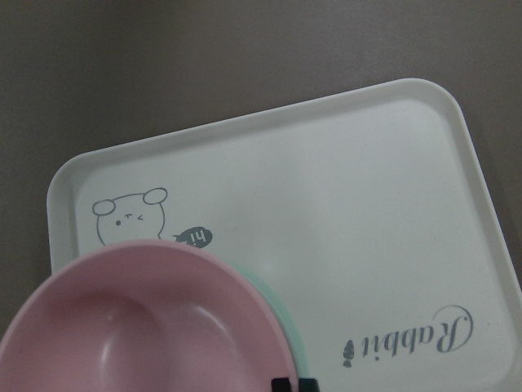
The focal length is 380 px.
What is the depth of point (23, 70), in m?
0.324
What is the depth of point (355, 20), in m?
0.296
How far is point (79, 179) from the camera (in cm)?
29.5
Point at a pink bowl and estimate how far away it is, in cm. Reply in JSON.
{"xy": [156, 327], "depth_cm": 21.9}
